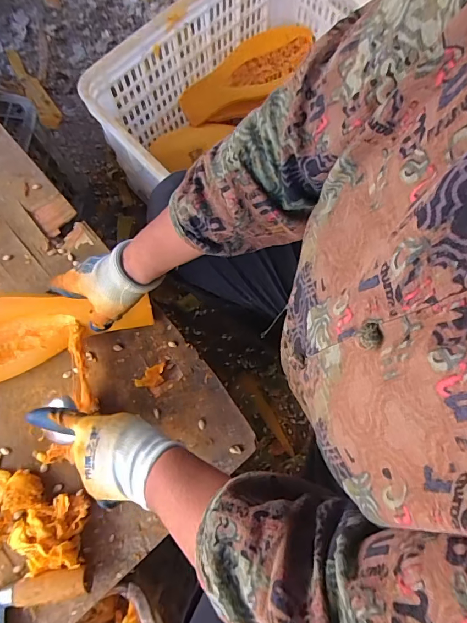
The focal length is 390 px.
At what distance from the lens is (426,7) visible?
0.20 metres

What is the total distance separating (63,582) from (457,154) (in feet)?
1.81

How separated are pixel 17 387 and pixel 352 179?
48.3 centimetres

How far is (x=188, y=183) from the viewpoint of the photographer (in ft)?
1.25

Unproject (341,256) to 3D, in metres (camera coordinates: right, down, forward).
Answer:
(0.077, -0.039, 0.280)

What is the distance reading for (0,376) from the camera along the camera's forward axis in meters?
0.50

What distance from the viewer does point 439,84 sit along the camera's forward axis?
205 millimetres

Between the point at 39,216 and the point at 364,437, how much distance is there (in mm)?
543

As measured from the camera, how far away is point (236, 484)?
0.32 m

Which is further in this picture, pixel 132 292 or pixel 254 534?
pixel 132 292

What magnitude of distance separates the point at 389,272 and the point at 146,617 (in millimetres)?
527

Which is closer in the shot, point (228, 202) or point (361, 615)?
point (361, 615)

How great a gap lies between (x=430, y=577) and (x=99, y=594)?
434 mm

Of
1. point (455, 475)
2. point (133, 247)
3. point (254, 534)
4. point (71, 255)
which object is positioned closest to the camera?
point (455, 475)

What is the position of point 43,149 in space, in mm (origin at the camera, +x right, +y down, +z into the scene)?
(-337, -288, 695)

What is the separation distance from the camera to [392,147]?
0.24 meters

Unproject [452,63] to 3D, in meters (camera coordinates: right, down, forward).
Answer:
(0.109, -0.124, 0.195)

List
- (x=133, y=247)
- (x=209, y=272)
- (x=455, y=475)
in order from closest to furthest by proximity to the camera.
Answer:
1. (x=455, y=475)
2. (x=133, y=247)
3. (x=209, y=272)

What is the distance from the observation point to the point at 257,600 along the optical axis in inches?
10.08

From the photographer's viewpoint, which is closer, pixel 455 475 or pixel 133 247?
pixel 455 475

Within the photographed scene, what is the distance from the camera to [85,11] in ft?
3.41

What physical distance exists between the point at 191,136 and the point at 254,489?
758 mm

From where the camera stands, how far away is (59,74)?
977 mm
